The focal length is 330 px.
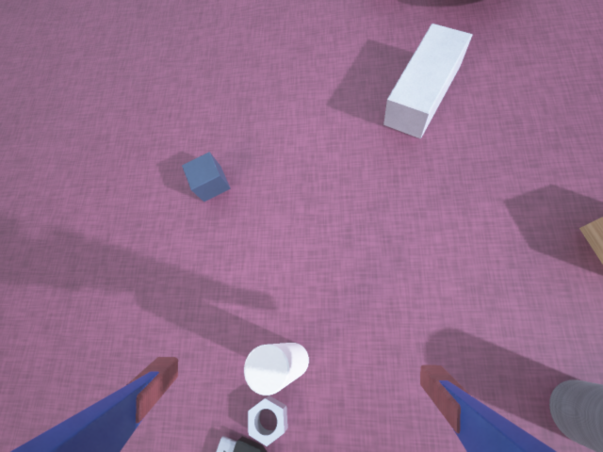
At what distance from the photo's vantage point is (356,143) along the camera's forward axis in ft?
0.755

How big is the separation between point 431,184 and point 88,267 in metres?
0.243

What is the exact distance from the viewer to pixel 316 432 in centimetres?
17.7

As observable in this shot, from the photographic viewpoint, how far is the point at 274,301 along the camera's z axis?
20.3 centimetres

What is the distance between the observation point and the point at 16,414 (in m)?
0.205

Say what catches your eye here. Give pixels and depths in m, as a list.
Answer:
- cylinder (274, 366): 0.133 m
- cube (205, 177): 0.215 m
- block (426, 80): 0.205 m
- nut (257, 426): 0.177 m

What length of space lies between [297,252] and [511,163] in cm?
14.8

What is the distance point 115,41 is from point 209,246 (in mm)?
230

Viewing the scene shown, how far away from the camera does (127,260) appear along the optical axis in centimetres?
22.8

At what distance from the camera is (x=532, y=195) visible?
0.200 m

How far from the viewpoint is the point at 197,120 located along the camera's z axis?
25.9cm

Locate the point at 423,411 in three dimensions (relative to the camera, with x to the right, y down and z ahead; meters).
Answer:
(0.064, 0.098, 0.172)

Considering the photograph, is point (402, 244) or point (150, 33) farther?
point (150, 33)

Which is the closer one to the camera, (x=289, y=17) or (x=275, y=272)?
(x=275, y=272)

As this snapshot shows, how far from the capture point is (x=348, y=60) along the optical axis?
255 mm

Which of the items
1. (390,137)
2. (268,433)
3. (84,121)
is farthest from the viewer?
(84,121)

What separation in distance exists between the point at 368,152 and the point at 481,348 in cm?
13.8

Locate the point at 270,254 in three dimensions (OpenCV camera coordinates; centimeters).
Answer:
(-2.0, 1.9, 21.3)
